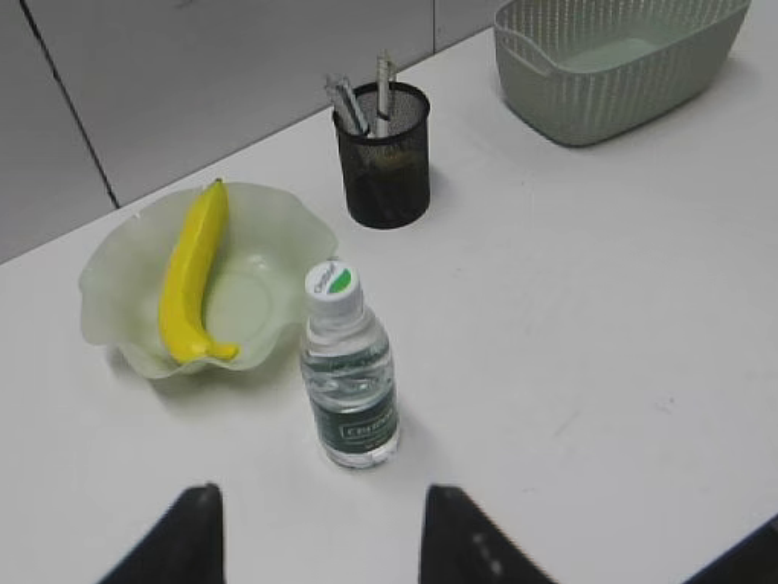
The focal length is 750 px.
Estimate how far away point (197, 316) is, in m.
0.625
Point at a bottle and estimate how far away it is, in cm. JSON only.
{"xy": [348, 365], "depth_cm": 44.7}
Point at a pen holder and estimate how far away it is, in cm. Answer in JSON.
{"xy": [385, 168], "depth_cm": 63.9}
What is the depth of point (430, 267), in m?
0.654
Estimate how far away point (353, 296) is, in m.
0.422
